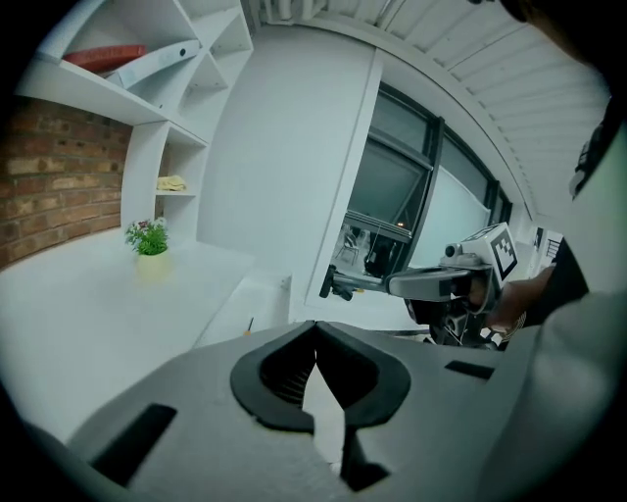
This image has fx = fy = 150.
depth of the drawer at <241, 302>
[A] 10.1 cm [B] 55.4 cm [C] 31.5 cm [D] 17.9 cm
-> B
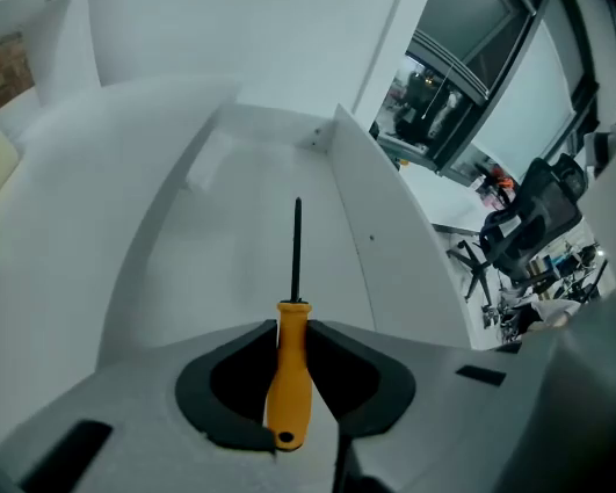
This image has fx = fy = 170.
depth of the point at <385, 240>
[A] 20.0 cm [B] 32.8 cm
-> A
